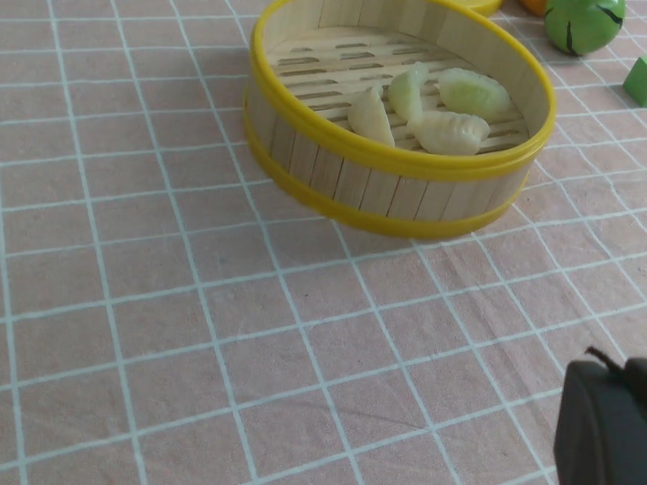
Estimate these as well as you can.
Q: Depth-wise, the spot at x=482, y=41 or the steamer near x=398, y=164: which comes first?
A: Between the spot at x=482, y=41 and the steamer near x=398, y=164, the one more in the foreground is the steamer near x=398, y=164.
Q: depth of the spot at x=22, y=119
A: The spot at x=22, y=119 lies at roughly 0.443 metres from the camera.
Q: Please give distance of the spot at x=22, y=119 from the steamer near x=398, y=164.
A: The distance from the spot at x=22, y=119 to the steamer near x=398, y=164 is 0.249 metres.
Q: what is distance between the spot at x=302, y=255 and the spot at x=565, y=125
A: The spot at x=302, y=255 and the spot at x=565, y=125 sit about 0.320 metres from each other.
